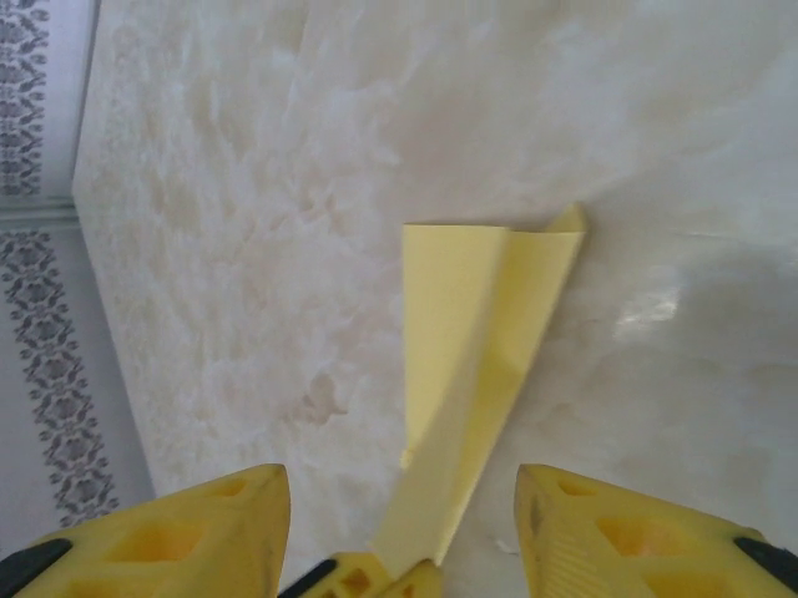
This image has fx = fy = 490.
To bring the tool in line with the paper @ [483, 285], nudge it right.
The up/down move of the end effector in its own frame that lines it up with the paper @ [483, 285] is 0.3 centimeters up.
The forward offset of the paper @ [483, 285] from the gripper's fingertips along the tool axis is 8.9 centimeters.
